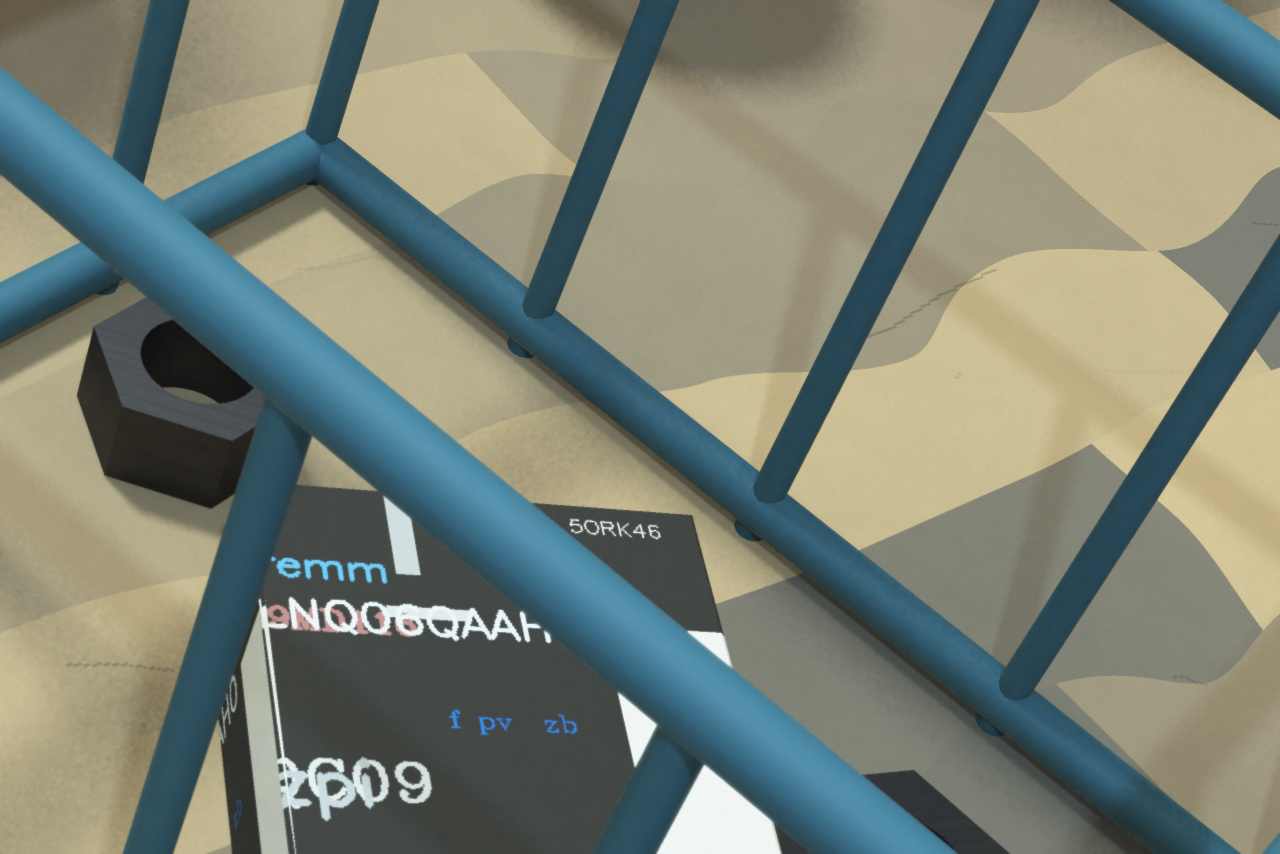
**Question:** I need the actual distance from the nut @ [161, 422] to pixel [293, 152], not the on-screen one. I need it in millimetres. Answer in a sentence.
**Answer:** My estimate is 85 millimetres.

**Question:** distance camera pixel [1175, 722]
I need it in millimetres. Answer in a sentence.
**Answer:** The camera is 494 millimetres from pixel [1175, 722].

**Question:** Along the viewing direction, how far away is the nut @ [161, 422] (millimetres)? Tell me briefly.
**Answer:** 445 millimetres, roughly.

**Question:** What's the spatial distance between pixel [635, 540] and pixel [572, 110] (millimetres)? Tell me briefly.
**Answer:** Estimated: 153 millimetres.

**Question:** What's the depth of pixel [635, 540] in this frame (millimetres)? Tell me briefly.
**Answer:** Close to 439 millimetres.

**Question:** How far does the camera sit from pixel [74, 247] (millimetres)? Answer in a sentence.
**Answer:** It's roughly 476 millimetres from the lens.

